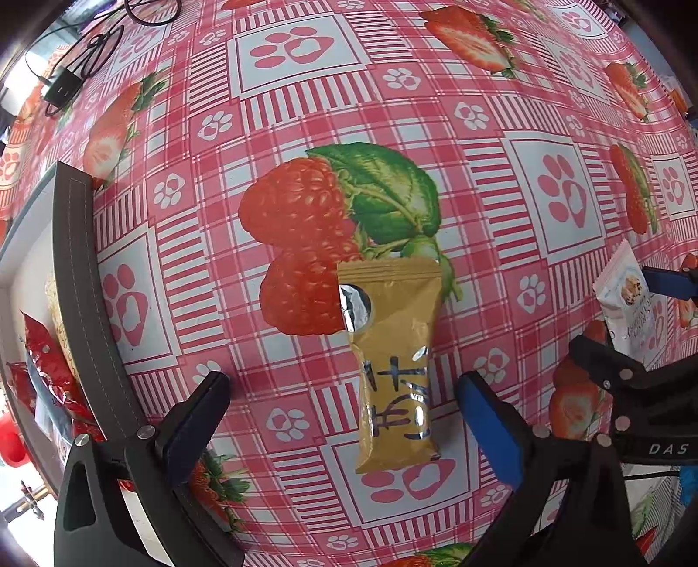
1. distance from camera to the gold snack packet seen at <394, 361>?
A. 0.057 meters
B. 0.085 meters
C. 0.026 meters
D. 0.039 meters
B
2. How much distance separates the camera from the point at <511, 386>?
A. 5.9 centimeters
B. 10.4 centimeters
B
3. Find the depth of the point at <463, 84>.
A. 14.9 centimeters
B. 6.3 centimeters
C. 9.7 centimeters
C
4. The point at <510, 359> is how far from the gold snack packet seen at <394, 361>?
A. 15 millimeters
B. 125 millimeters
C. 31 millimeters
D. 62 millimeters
D
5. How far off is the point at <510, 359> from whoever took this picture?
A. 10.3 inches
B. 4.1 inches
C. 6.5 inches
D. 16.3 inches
B
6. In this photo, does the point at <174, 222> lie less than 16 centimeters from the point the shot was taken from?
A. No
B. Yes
B
